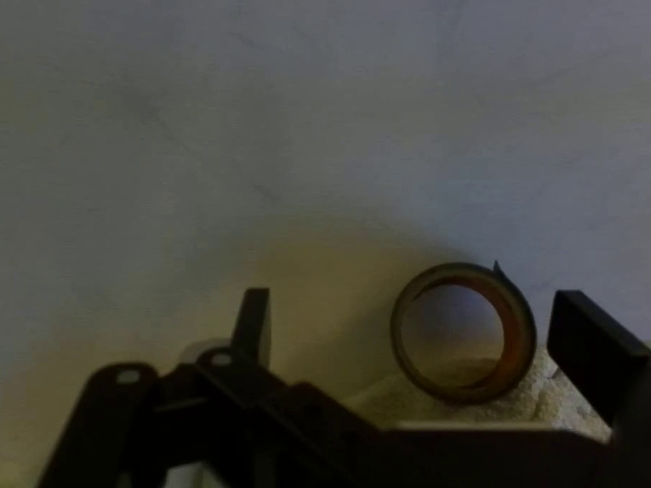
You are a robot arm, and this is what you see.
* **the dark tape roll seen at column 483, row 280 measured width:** 53 mm
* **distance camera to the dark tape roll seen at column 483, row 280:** 194 mm
